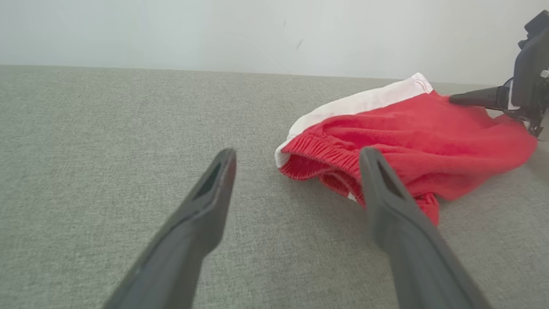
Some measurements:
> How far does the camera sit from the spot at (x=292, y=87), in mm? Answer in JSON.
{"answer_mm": 398}
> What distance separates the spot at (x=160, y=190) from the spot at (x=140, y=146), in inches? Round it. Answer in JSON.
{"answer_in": 2}
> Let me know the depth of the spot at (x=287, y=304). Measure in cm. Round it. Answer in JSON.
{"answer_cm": 17}
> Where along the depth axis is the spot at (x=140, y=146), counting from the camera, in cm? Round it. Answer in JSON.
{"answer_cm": 25}
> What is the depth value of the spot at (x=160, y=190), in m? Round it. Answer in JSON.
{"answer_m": 0.22}
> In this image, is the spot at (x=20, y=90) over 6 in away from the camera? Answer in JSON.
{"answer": true}
